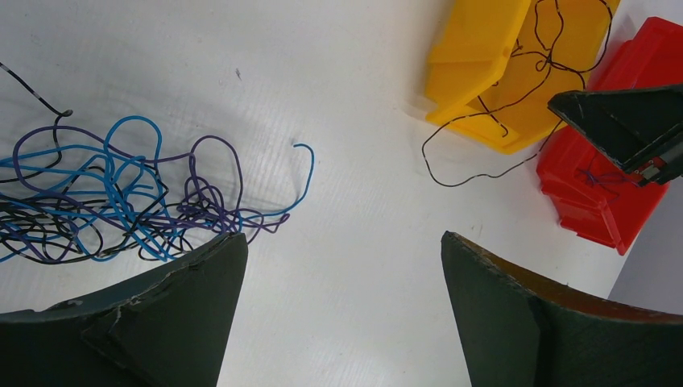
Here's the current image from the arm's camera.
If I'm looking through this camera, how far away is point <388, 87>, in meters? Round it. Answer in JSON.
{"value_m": 0.29}

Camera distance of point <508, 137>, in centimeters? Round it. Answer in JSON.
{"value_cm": 33}

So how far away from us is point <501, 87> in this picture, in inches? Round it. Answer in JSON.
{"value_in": 14}

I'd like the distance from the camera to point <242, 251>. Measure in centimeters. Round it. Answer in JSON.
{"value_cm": 14}

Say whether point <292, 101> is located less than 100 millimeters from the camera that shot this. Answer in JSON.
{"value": false}

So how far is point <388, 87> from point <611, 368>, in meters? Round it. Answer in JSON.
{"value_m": 0.26}

